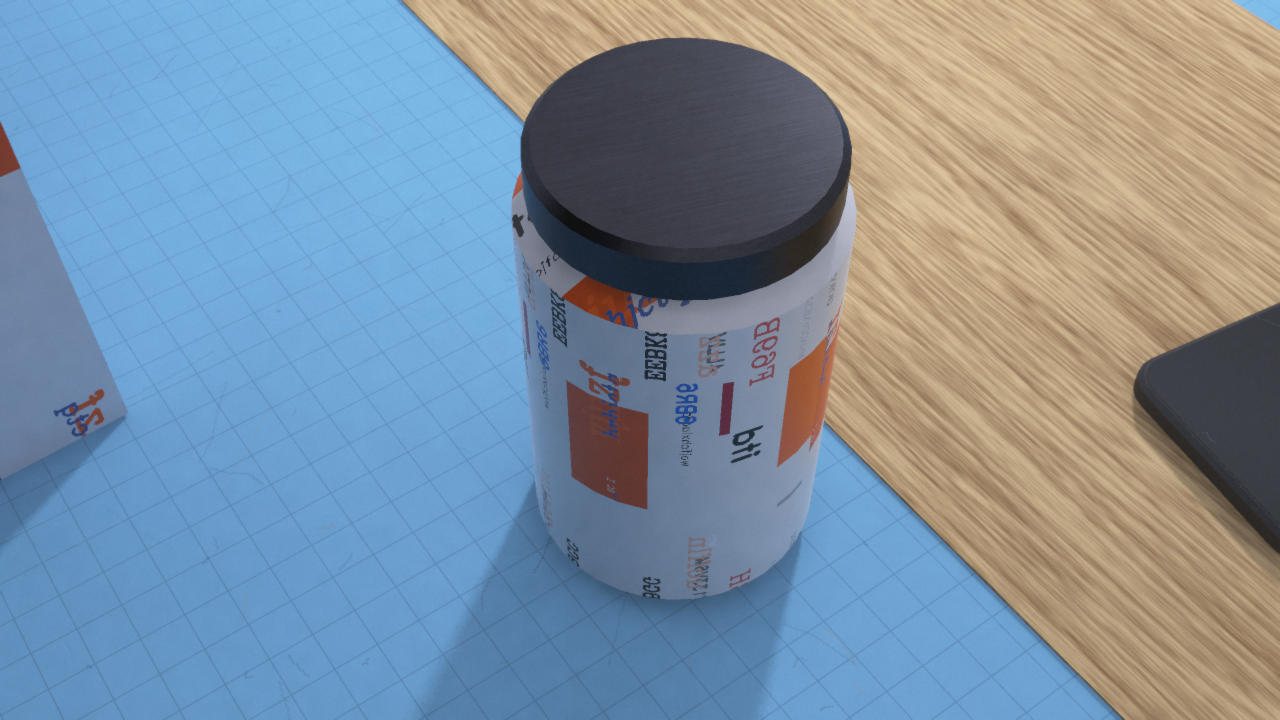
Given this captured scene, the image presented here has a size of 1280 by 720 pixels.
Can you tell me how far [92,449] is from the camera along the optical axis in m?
0.413

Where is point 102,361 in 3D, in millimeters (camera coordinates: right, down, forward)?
(-150, 0, 402)

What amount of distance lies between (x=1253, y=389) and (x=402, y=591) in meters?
0.248

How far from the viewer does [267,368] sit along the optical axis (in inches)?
17.04

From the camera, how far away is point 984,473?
0.408 metres

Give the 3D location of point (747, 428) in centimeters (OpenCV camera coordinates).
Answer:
(2.4, 1.5, 32.4)

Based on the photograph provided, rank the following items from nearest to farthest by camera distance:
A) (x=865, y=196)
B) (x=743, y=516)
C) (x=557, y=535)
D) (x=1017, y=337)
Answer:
(x=743, y=516) < (x=557, y=535) < (x=1017, y=337) < (x=865, y=196)

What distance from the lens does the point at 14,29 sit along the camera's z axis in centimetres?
53.7

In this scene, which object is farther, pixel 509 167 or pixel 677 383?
pixel 509 167

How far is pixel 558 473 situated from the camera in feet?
1.170

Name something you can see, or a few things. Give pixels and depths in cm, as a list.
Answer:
- jar (680, 308): 29.4 cm

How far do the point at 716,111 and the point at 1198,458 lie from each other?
0.189 m

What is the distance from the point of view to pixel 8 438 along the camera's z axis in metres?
0.398

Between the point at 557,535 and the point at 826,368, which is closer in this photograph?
the point at 826,368

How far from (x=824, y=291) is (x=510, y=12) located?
0.278 meters

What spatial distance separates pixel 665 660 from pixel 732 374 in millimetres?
99

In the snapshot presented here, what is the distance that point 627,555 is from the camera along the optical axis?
1.192 ft

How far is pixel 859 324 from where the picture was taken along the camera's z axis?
443mm
